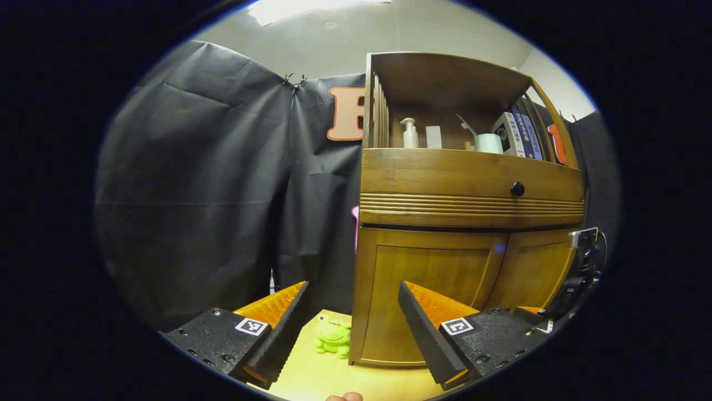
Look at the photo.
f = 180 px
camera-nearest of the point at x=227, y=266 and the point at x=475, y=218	The point at x=475, y=218.
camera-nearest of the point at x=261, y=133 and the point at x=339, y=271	The point at x=261, y=133.
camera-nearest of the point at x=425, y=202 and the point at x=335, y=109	The point at x=425, y=202.
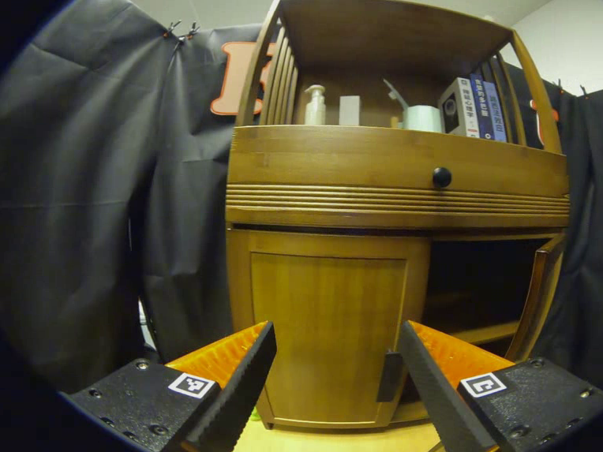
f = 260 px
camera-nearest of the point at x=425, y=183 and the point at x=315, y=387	The point at x=425, y=183.
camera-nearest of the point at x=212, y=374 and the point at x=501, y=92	The point at x=212, y=374.
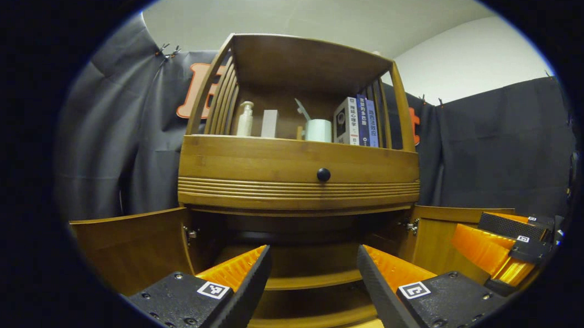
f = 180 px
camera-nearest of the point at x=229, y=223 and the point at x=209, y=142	The point at x=209, y=142.
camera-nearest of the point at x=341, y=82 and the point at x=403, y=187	The point at x=403, y=187.
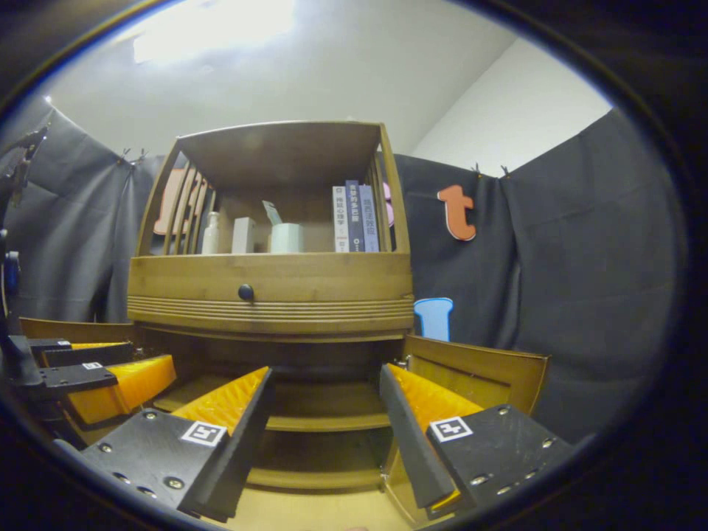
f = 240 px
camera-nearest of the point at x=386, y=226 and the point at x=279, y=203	The point at x=386, y=226.
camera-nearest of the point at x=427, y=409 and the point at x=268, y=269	The point at x=427, y=409.
